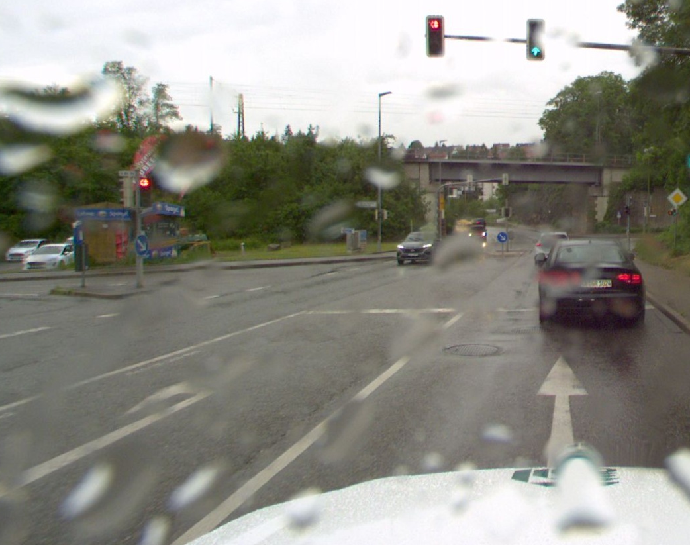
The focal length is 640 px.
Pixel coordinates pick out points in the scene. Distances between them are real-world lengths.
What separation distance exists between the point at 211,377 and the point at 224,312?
255 inches

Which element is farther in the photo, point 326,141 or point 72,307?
point 326,141

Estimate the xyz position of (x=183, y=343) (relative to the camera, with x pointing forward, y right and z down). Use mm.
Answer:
(10337, -2040, 947)

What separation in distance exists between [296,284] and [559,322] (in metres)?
12.2

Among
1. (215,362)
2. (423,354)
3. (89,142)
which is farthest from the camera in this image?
(89,142)

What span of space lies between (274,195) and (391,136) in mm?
14469

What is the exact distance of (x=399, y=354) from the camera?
8162mm

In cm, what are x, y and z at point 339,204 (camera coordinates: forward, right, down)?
(5921, 6, -591)

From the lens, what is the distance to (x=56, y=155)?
59.4m

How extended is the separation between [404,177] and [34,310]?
5005cm

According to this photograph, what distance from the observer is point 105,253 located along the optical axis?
33909mm

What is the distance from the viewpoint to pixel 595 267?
9.11 m

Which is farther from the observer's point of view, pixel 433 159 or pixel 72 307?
pixel 433 159

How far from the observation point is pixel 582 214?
241ft

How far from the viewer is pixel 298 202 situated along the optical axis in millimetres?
59409

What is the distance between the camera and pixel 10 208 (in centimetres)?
5829

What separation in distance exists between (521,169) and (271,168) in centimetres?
2796

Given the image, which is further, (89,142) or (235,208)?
(89,142)

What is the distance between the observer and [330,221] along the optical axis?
192ft

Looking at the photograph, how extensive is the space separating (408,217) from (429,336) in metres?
51.7

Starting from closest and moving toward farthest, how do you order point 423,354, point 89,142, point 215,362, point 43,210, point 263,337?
point 423,354
point 215,362
point 263,337
point 43,210
point 89,142

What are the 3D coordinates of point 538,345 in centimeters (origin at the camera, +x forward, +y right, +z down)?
(925, 285, 110)

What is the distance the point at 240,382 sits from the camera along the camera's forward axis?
7.31m
